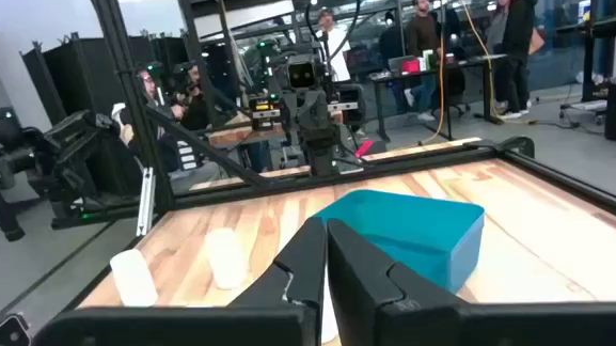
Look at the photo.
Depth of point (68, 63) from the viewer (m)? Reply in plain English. The range from the camera to point (68, 63) is 3.27 m.
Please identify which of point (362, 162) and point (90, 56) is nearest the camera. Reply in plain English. Looking at point (362, 162) and point (90, 56), the camera sits closer to point (362, 162).
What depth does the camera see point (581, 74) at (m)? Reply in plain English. Point (581, 74) has a depth from the camera of 4.53 m.
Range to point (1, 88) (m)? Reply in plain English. The distance from the camera to point (1, 88) is 3.76 m.
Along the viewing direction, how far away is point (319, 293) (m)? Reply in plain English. The estimated depth of point (319, 293) from the camera is 0.06 m.
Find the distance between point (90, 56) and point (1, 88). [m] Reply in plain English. From point (90, 56) to point (1, 88) it is 1.47 m.
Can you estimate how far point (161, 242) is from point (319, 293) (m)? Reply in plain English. Between point (319, 293) and point (161, 242), the distance is 0.62 m.
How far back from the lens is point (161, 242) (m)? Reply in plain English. The scene depth at point (161, 242) is 0.62 m.
